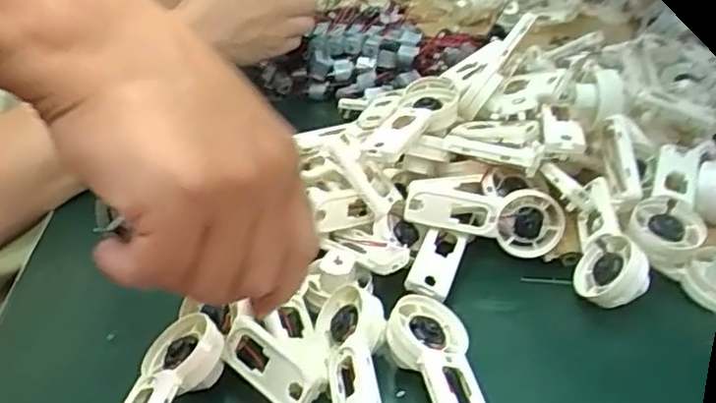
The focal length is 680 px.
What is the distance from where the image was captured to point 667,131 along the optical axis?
48.5cm

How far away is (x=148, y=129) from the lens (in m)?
0.22

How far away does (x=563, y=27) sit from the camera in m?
0.78

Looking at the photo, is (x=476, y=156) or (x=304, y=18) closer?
(x=476, y=156)

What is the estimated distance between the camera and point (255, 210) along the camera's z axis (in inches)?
9.64

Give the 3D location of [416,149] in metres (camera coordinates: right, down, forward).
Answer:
(0.037, -0.033, 0.431)

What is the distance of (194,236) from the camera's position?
0.758ft

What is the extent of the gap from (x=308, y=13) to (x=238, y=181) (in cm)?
42.2

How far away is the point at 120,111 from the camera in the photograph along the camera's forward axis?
0.718 feet

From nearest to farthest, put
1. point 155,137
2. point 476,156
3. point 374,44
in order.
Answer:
point 155,137
point 476,156
point 374,44

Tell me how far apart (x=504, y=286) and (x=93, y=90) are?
270mm

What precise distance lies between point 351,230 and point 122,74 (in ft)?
0.72

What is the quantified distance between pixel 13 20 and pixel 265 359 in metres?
0.19

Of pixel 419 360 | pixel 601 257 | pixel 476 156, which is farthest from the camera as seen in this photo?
pixel 476 156

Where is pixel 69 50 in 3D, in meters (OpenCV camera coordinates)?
(-0.092, -0.048, 0.218)

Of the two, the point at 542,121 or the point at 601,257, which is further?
the point at 542,121

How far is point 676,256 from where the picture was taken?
380 mm

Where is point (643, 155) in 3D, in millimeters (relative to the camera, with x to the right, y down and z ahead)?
(191, -31, 455)

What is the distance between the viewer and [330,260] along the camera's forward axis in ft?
1.28

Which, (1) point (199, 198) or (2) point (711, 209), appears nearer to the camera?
(1) point (199, 198)

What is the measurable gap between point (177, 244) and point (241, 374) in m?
0.12

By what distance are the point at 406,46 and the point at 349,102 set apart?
84 millimetres

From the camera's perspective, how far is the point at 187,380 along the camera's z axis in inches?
12.45
